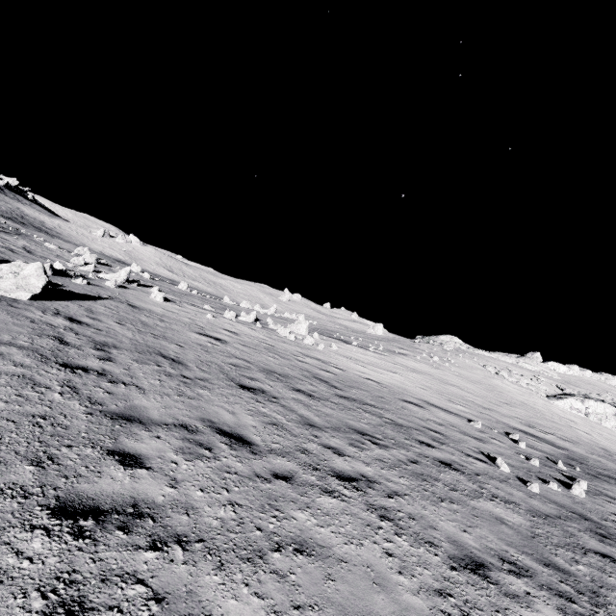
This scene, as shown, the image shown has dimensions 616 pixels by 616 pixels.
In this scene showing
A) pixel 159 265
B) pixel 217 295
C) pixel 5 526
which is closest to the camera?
pixel 5 526

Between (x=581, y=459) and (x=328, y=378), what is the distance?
1320 cm

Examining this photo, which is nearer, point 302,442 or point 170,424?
point 170,424

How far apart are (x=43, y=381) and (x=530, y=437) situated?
20.0 metres

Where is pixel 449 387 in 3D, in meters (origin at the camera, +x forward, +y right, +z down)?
(22.86, 10.47, 5.89)

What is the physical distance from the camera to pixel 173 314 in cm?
1698

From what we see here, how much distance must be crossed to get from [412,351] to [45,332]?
108 feet

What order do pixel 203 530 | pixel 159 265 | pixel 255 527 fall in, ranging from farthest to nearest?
1. pixel 159 265
2. pixel 255 527
3. pixel 203 530

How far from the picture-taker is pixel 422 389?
18703 millimetres

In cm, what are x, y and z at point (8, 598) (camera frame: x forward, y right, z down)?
(221, -216, 209)

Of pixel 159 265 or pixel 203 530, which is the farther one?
pixel 159 265

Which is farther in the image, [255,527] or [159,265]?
[159,265]

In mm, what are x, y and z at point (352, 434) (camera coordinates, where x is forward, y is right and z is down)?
(8070, 1173, 3316)

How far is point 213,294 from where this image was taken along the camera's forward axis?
69875 mm

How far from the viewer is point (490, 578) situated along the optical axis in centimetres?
434

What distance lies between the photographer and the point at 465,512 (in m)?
5.99

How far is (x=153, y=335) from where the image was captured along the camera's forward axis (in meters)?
11.0

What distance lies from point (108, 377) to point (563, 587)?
8.69m

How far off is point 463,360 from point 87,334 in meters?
39.6

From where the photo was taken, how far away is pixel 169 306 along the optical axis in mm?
19328

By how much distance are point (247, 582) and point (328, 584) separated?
909 millimetres

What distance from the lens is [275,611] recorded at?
2803mm

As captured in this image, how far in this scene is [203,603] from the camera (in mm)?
2654
